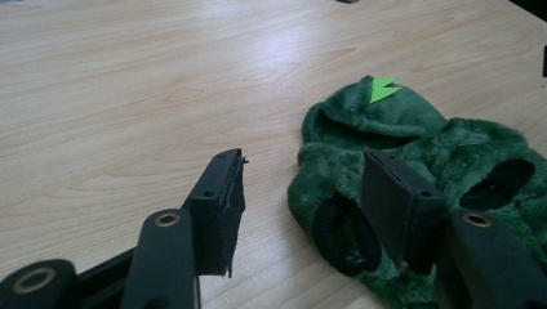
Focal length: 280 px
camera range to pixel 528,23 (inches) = 15
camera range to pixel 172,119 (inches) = 9
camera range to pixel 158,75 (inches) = 10
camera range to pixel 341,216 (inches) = 6
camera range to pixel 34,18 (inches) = 11
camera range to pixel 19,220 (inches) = 6
